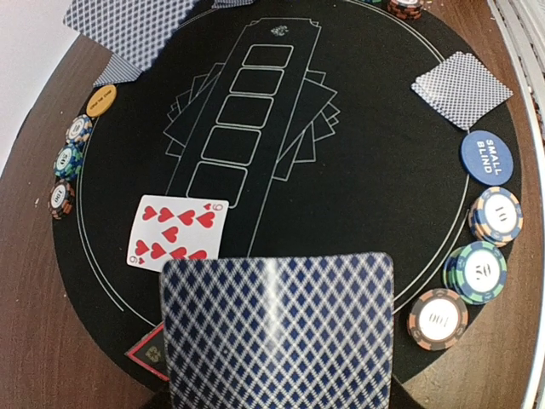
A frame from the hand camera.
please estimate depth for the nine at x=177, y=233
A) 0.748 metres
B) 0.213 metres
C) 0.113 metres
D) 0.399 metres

B

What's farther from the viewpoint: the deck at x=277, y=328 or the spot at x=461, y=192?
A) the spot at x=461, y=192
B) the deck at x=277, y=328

A

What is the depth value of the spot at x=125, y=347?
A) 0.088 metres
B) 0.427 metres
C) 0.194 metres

C

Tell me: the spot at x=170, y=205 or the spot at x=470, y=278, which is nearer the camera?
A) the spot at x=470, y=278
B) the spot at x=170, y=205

A

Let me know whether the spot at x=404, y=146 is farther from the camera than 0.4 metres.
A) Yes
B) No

B

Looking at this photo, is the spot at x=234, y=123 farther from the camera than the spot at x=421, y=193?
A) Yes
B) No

A

